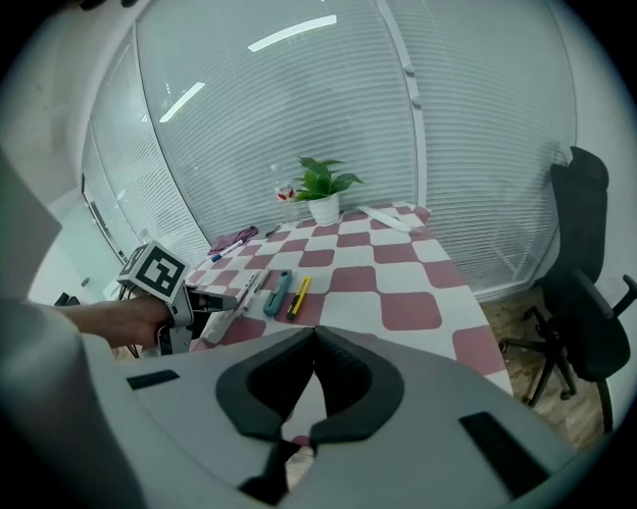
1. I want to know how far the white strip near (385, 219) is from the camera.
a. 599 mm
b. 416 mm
b.
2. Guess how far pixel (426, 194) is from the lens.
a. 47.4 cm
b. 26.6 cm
a.
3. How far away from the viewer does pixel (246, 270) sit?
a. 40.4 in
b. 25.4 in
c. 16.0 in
c.
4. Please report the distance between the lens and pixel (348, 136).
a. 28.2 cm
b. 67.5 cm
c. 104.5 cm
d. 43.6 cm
d.
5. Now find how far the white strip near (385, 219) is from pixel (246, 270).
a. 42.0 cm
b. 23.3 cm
a.
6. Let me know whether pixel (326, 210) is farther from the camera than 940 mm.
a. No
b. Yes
a.
